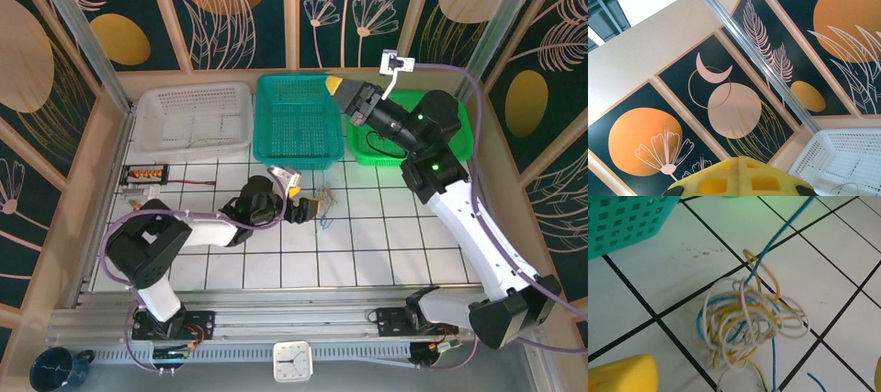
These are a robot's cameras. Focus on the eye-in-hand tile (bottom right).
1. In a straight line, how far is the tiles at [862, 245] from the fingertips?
31.7 cm
